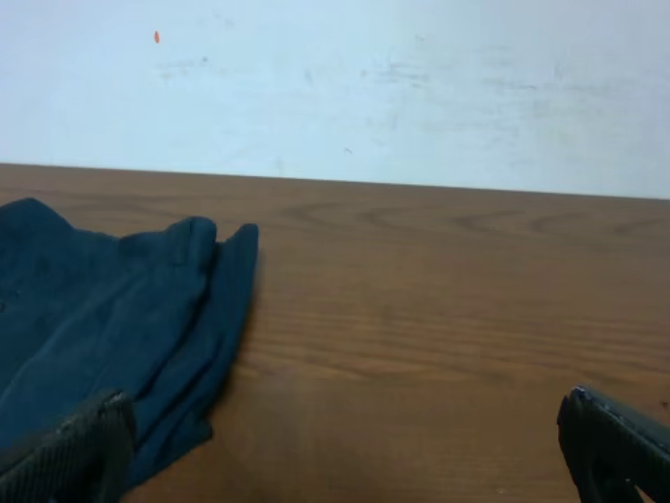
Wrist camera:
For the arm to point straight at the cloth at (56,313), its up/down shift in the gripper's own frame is 0.105 m down.
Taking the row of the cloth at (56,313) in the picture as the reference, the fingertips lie below it.
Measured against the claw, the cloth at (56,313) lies left.
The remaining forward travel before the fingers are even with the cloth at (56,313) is 0.193 m.
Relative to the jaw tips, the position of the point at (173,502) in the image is lower.
